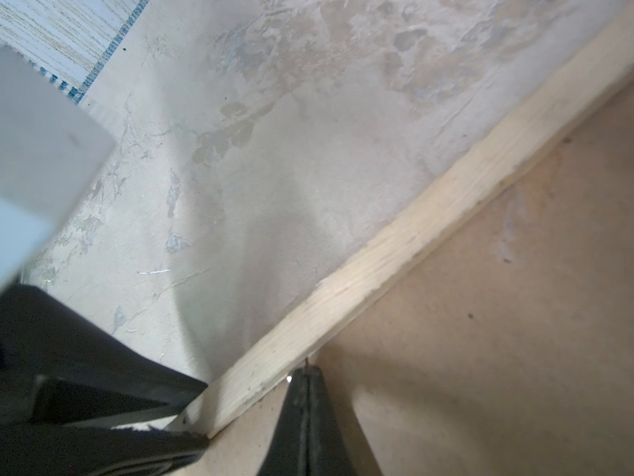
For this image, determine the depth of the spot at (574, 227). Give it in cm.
8.6 cm

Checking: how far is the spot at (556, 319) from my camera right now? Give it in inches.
3.2 in

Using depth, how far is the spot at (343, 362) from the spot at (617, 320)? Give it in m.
0.082 m

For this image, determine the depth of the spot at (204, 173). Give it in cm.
18.6 cm

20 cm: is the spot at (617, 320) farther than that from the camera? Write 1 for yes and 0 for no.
0

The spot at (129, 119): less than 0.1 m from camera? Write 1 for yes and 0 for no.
0

